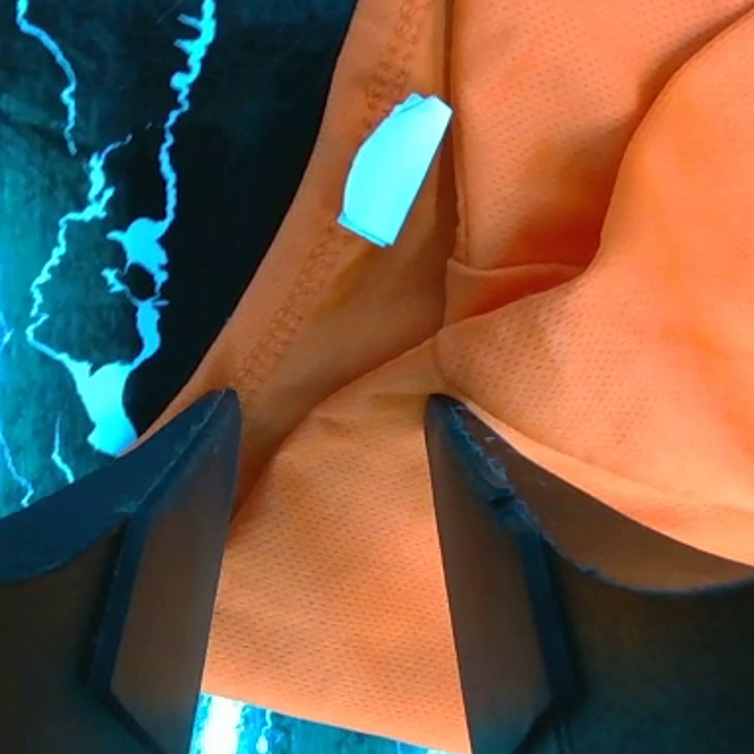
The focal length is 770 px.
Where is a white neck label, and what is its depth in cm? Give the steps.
Location: (394, 170)
Endpoints: (358, 234), (423, 95)
Apparent size = √((423 − 358)² + (234 − 95)²) = 153 px
Actual size ≈ 2.6 cm
Depth = focal length × actual size / apparent size = 770 × 2.6 / 153 = 13.1 cm
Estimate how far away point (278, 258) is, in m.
0.139
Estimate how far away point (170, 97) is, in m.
0.132
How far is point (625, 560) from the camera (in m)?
0.071
